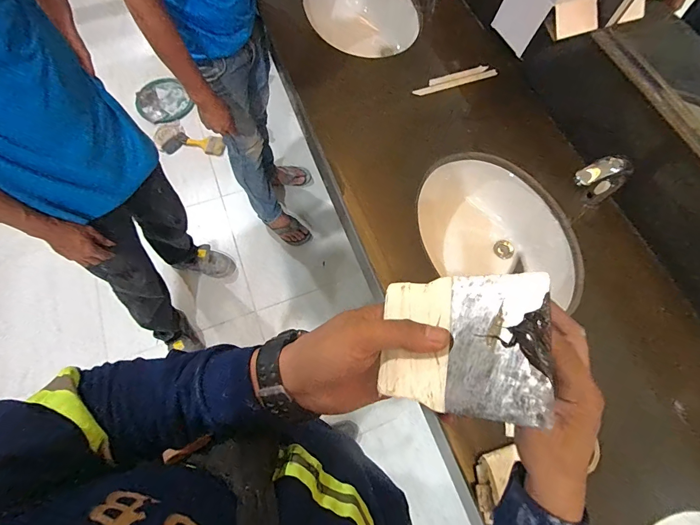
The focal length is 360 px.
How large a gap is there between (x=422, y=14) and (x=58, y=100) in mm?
1012

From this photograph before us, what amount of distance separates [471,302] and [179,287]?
1.574 metres

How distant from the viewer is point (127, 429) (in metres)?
0.304

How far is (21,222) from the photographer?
28.51 inches

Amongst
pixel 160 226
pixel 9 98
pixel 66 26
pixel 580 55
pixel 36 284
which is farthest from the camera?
pixel 36 284

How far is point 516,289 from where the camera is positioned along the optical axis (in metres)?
0.225

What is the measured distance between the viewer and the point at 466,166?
913mm

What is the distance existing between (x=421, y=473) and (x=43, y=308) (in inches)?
66.77

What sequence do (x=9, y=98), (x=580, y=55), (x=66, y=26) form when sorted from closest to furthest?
(x=9, y=98)
(x=66, y=26)
(x=580, y=55)

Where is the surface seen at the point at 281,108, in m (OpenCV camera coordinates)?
(-0.345, -0.780, 1.801)

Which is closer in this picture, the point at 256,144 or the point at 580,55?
the point at 580,55

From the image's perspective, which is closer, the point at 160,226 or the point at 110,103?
the point at 110,103

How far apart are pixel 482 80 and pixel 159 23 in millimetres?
798

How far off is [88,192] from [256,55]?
64.8 cm

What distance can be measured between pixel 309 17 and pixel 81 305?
150.5cm

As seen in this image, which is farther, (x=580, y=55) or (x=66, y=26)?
(x=580, y=55)

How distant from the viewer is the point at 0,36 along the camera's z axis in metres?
0.572

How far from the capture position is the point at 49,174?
0.757 m

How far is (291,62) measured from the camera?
128.1cm

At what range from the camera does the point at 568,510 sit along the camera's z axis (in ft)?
0.962

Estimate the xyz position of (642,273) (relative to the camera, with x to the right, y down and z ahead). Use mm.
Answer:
(633, 24, 771)

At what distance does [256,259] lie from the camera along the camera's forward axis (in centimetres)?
162.5

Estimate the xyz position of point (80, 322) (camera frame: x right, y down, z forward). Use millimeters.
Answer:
(-1174, 263, 1548)
